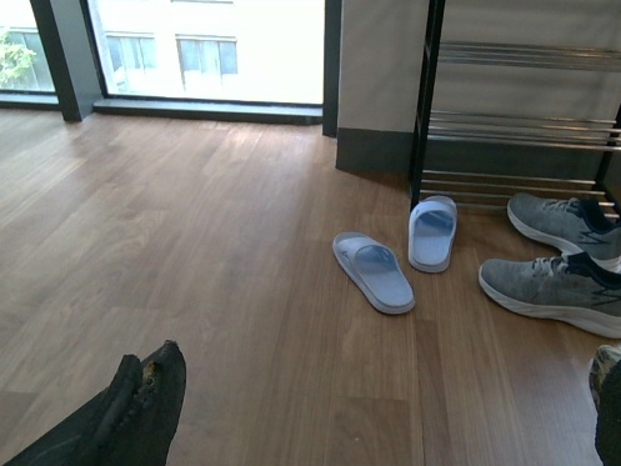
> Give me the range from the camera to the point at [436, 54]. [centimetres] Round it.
~102 cm
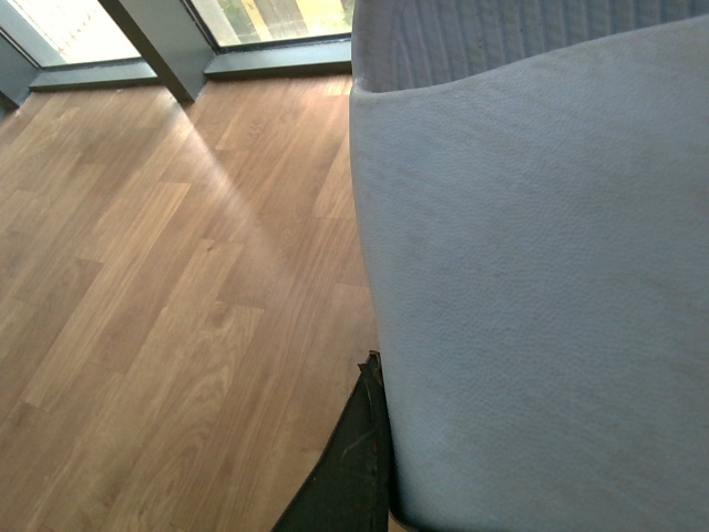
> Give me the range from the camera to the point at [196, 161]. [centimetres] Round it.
~109 cm
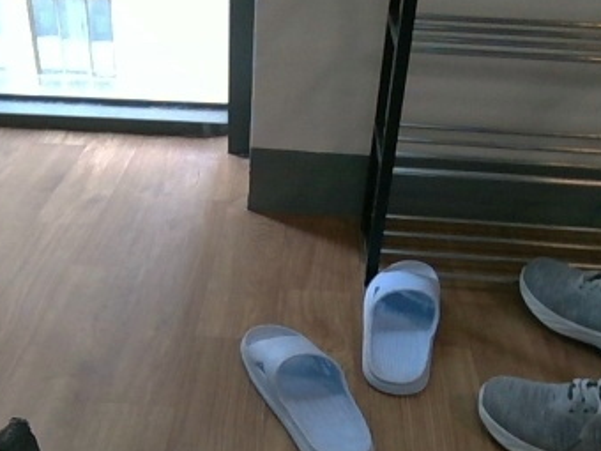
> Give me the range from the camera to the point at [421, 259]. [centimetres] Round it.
~114 cm
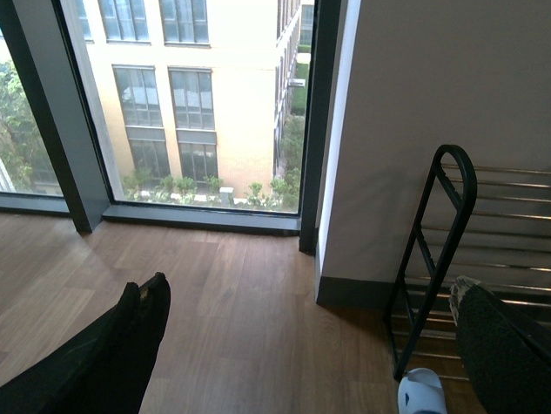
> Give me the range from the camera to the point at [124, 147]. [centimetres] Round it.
~119 cm
